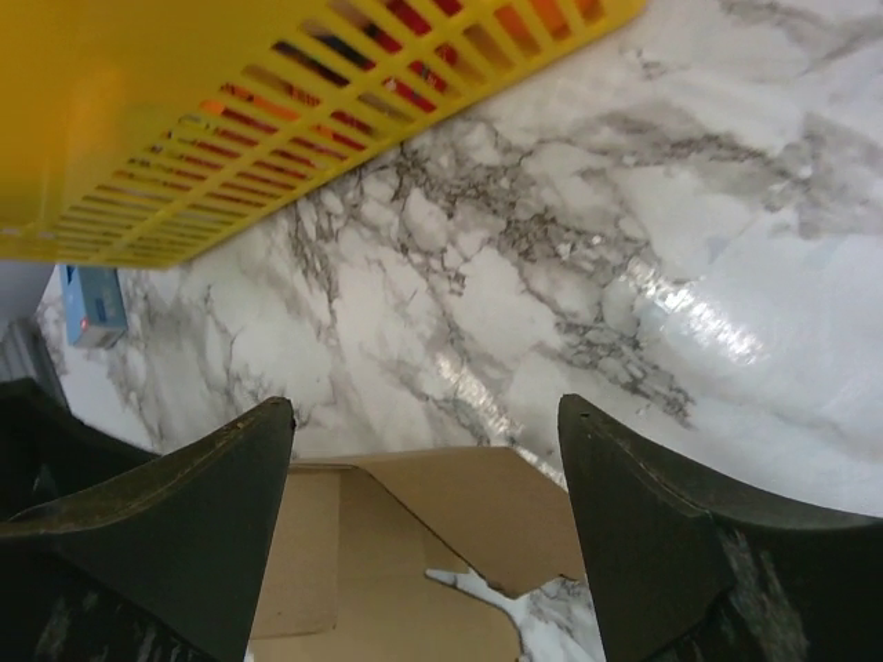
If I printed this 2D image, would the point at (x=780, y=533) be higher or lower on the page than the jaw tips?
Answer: lower
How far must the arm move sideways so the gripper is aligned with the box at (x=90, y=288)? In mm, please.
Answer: 297 millimeters left
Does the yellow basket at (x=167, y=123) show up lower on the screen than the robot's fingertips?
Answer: no
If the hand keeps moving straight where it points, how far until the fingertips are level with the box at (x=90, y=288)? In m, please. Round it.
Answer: ~0.25 meters
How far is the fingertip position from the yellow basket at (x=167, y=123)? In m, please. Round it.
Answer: ~0.18 meters
